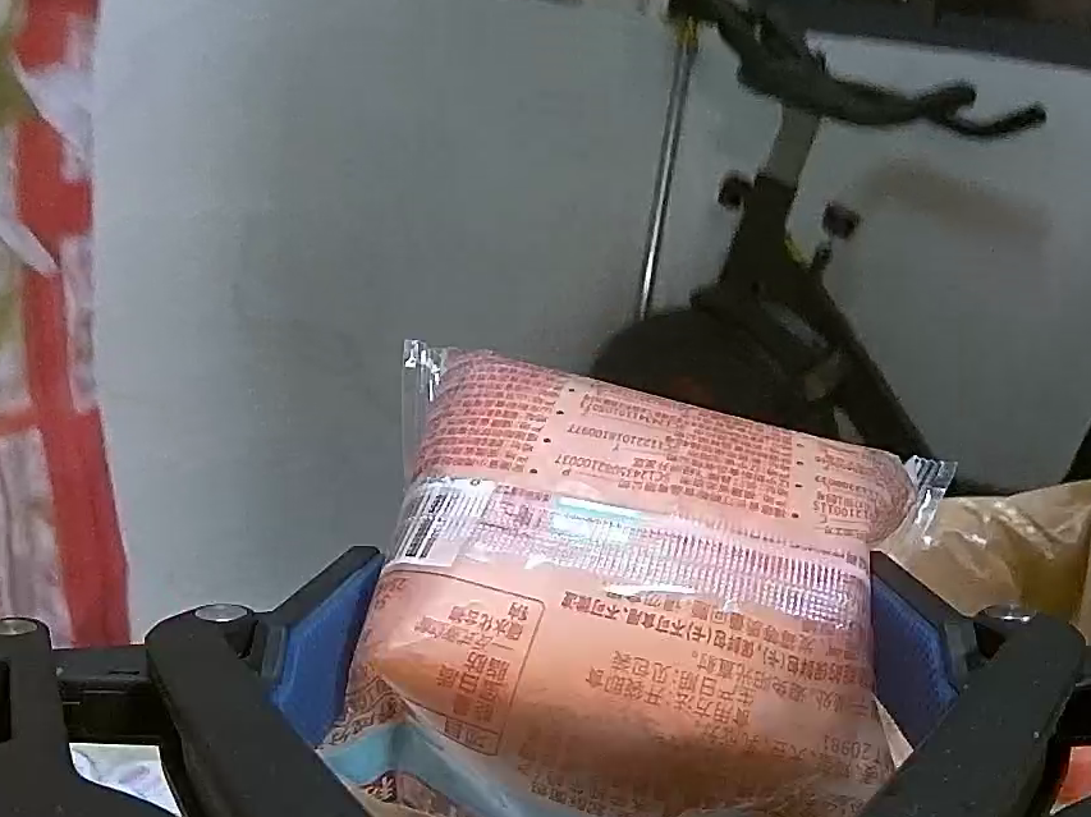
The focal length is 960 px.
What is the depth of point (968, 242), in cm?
140.5
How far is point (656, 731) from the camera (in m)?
0.11
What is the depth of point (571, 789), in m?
0.11
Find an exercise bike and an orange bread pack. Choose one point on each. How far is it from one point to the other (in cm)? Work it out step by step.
Exercise bike: pixel (761, 343), depth ~ 133.9 cm
Orange bread pack: pixel (619, 625), depth ~ 11.8 cm
Gap in the image plane ~ 21.4 cm
Depth gap = 133.9 - 11.8 = 122.1 cm
Straight-line distance = sqrt(gap in the image plane**2 + depth gap**2) = sqrt(21.4**2 + 122.1**2) = 124.0 cm
